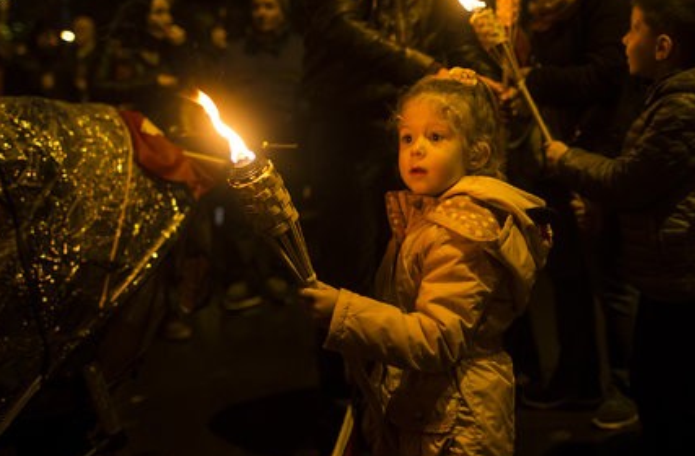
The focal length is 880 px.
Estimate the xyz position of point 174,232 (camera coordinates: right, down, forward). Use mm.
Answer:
(-637, 17, 3319)

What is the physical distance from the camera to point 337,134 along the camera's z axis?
4.12 meters

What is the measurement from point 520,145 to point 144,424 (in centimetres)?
249

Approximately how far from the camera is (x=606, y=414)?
4.27 meters

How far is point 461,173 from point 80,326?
141cm

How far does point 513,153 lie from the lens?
13.7 ft

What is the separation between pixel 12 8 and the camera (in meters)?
15.7

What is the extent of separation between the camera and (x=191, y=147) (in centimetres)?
368

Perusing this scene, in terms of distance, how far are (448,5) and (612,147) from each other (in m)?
1.02

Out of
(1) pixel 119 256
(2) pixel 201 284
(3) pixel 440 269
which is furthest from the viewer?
(2) pixel 201 284

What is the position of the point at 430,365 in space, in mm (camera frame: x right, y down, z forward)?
(212, 352, 2228)

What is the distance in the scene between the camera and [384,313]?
219cm

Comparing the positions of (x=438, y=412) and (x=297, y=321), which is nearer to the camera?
(x=438, y=412)

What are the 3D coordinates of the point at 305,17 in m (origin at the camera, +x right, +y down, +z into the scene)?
(-0.19, -0.98, 4.18)

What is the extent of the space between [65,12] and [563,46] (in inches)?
471

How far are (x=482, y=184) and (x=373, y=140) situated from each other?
1.72 metres

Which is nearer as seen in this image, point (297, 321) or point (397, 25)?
point (397, 25)

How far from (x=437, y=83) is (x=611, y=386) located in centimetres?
253

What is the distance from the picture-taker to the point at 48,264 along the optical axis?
2.97m

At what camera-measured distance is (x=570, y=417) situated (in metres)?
4.45

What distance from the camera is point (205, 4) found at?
11.1 meters

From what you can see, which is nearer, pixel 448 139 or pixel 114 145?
pixel 448 139

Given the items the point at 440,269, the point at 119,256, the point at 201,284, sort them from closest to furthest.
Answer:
the point at 440,269 < the point at 119,256 < the point at 201,284
